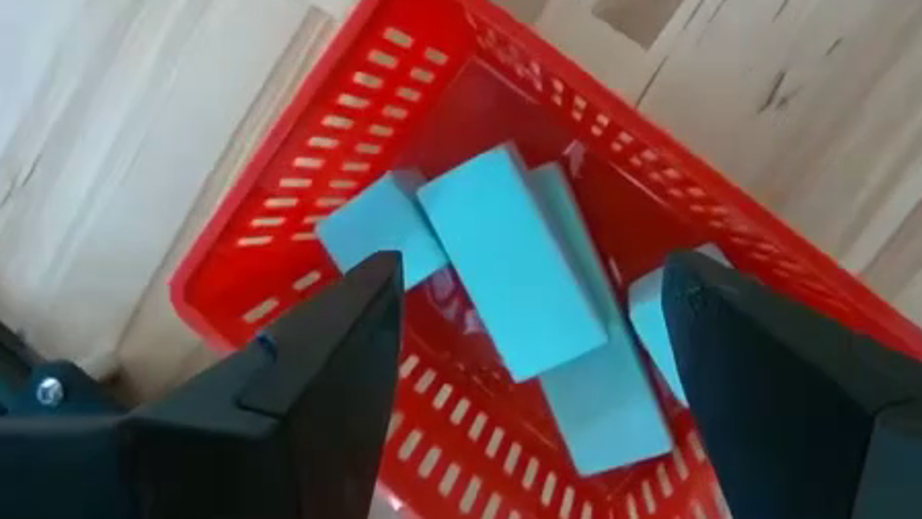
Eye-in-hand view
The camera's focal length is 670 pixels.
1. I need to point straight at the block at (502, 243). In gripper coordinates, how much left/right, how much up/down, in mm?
5 millimeters left, then 25 millimeters down
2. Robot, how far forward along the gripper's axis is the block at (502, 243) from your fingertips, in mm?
65 millimeters
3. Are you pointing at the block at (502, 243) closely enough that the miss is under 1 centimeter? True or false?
false
